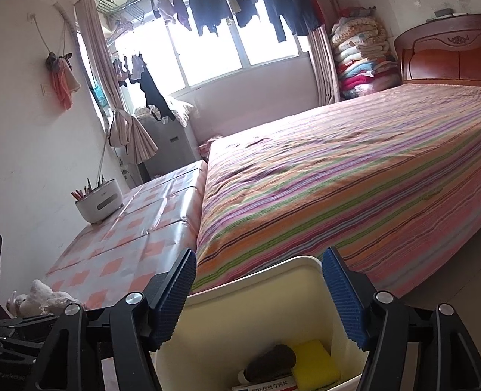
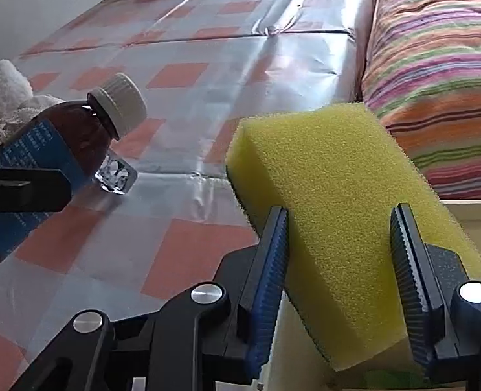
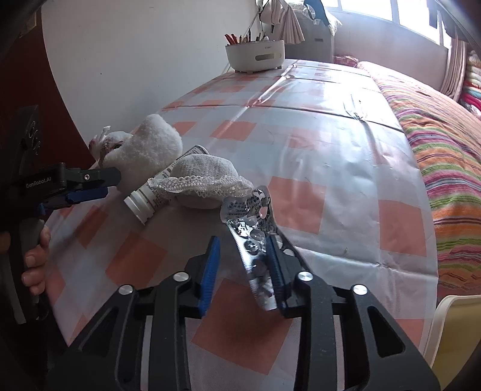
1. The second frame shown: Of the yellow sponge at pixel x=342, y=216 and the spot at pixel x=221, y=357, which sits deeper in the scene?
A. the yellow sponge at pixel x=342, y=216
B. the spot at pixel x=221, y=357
A
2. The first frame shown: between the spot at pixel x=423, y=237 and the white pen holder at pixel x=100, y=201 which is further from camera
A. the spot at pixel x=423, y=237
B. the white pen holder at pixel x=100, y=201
B
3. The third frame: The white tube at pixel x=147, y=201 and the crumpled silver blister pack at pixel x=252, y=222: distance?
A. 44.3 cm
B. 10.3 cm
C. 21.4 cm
B
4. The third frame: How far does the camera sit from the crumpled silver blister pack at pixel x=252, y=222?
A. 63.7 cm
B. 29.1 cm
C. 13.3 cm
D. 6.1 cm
C
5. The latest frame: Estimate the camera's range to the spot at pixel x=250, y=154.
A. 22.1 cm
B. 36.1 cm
A
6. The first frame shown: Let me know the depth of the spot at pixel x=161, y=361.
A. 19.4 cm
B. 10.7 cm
A
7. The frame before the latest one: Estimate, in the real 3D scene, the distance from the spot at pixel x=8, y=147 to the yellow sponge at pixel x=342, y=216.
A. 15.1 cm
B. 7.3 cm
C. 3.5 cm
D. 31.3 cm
A
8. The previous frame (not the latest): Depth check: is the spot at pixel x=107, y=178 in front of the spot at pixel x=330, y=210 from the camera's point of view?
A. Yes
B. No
B
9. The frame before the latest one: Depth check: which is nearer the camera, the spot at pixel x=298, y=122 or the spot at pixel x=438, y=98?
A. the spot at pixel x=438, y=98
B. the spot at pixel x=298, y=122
B
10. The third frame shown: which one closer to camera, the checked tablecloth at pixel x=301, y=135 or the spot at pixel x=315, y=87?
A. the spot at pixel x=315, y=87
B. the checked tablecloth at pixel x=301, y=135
B
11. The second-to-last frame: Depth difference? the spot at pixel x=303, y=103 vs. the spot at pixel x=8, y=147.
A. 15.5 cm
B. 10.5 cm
A
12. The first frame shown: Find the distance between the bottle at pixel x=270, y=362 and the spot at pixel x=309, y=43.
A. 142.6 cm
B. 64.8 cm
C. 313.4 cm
C
